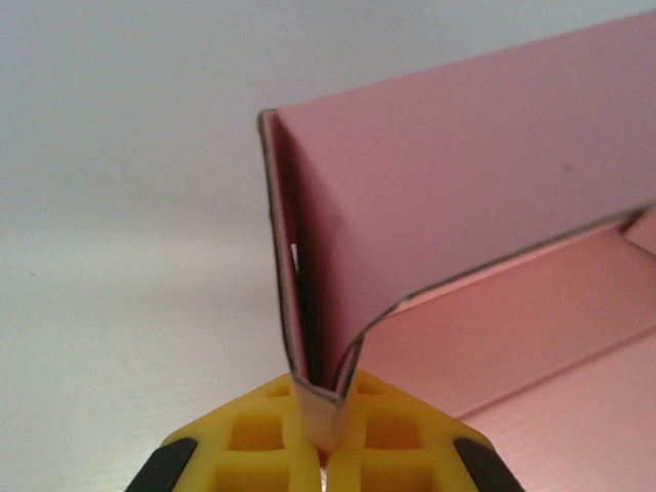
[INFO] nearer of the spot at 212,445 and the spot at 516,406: the spot at 212,445
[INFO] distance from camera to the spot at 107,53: 22 centimetres
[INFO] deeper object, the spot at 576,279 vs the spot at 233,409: the spot at 576,279
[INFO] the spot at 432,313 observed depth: 14 centimetres
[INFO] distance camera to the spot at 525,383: 14 centimetres
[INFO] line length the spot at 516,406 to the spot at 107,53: 26 centimetres
